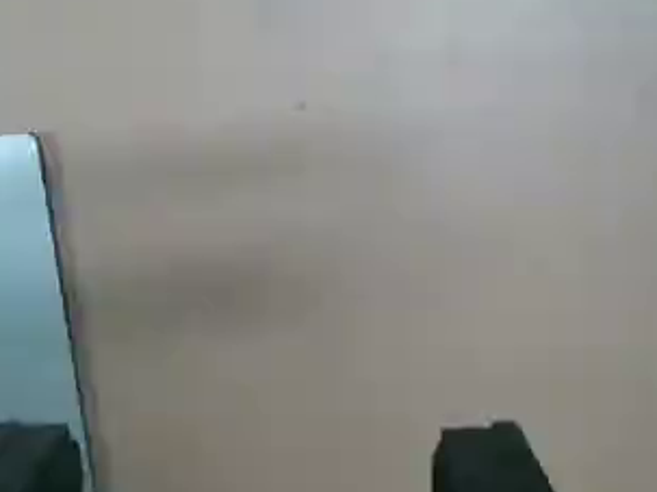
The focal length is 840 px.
> What distance is the surface at <586, 152> from the camera at in inches? Round it. Just the number.
23
> What distance is the surface at <317, 35> from the camera at in inches? Round it. Just the number.
22
> What distance is the surface at <183, 356> from the camera at in inches? Round it. Just the number.
24
> What distance is the surface at <222, 118> from the camera at in inches? Round it. Just the number.
22
> What distance is the surface at <558, 76> from the camera at in inches? Round it. Just the number.
22
> What distance is the surface at <501, 241> from the camera at in inches? Round it. Just the number.
23
